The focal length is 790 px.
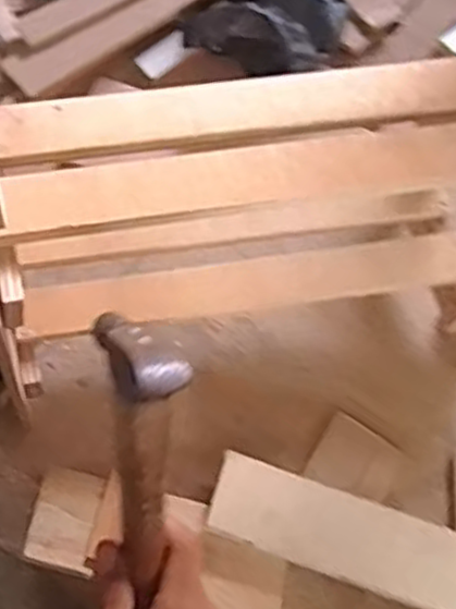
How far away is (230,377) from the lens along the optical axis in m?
0.796

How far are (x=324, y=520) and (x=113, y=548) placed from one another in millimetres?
307

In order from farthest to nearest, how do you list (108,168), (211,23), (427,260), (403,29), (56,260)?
1. (403,29)
2. (211,23)
3. (427,260)
4. (56,260)
5. (108,168)

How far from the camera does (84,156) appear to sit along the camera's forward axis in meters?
0.548

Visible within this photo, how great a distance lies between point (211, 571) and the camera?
0.696 metres

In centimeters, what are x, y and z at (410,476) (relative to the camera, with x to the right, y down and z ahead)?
(16.7, 15.7, 77.7)

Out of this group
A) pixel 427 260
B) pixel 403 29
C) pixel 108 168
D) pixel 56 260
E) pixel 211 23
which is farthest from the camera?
pixel 403 29

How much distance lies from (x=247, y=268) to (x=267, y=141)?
17.8 cm

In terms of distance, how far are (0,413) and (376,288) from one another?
369 millimetres

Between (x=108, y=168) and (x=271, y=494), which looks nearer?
(x=108, y=168)

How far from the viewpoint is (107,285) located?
695mm

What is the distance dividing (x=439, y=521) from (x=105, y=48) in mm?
600

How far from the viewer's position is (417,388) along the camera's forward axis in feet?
2.685

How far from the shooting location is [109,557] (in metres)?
0.467

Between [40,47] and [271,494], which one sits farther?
[40,47]

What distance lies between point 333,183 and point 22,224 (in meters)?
0.226

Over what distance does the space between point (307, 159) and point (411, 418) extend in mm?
332

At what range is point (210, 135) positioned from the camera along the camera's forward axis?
570 millimetres

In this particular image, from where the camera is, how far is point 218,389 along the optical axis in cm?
79.3

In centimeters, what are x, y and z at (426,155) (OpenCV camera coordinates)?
(14.5, -11.1, 59.6)

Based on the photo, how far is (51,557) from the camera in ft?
2.248

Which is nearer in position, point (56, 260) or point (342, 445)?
point (56, 260)

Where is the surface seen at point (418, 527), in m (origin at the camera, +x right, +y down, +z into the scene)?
(0.166, 0.196, 0.748)
